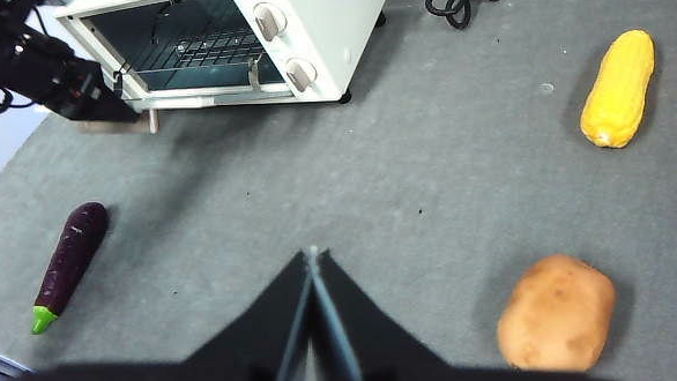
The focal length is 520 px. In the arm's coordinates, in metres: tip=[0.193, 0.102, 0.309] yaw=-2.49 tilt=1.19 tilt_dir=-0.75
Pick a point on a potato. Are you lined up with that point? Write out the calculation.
Potato: pixel (555, 320)
Where the gripper would land if lowered vertically: below the picture
Gap right in the picture: about 0.071 m
Gap up in the picture: about 0.091 m
Picture right, in the arm's axes = (cos(yaw), sin(yaw)) = (cos(-2.49), sin(-2.49)) = (-0.795, -0.606)
Picture up, in the arm's axes = (-sin(yaw), cos(yaw)) = (0.606, -0.795)
Move = gap right * picture right + gap up * picture up = 0.071 * (-0.795, -0.606) + 0.091 * (0.606, -0.795) = (-0.001, -0.115) m
Goal = tip + move = (0.193, 0.102) + (-0.001, -0.115) = (0.192, -0.013) m
Distance to move = sqrt((-0.001)^2 + (-0.115)^2) = 0.115 m
Lined up (within 0.02 m)? 0.115 >= 0.02, so no
